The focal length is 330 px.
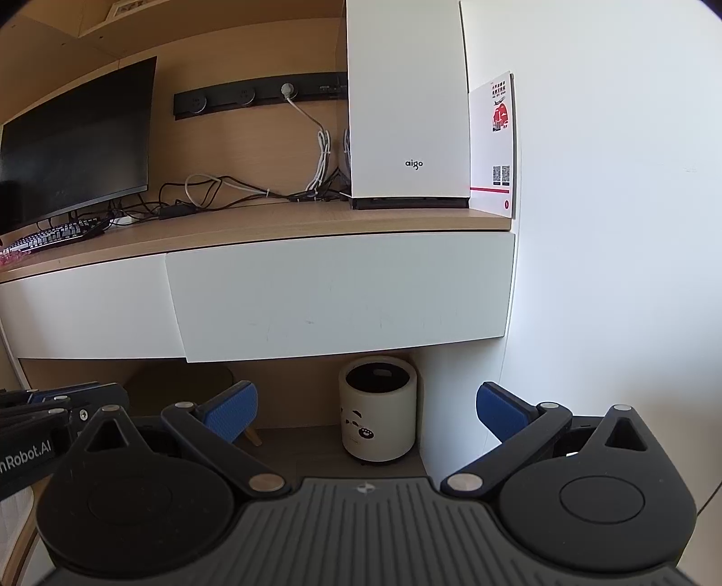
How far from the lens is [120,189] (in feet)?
2.63

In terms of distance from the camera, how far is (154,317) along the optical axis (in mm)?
504

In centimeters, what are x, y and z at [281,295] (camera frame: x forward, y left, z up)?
(50.8, 9.9, 1.4)

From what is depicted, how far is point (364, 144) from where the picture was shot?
1.843 feet

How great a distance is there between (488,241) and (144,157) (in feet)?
3.00

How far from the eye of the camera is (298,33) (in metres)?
0.78

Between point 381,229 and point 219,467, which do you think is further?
point 381,229

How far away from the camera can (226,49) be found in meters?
0.78

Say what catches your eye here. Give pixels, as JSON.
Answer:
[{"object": "white bin", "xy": [379, 406]}]

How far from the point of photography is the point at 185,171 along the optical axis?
915mm

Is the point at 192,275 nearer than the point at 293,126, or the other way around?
the point at 192,275

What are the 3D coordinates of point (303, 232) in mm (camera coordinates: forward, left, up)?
(480, 62, 105)

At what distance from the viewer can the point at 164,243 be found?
0.46 metres

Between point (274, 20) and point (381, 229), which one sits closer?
point (381, 229)

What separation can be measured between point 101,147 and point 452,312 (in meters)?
1.06

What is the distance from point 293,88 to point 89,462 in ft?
3.43

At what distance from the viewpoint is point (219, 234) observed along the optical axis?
0.47 m

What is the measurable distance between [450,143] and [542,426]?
608 millimetres
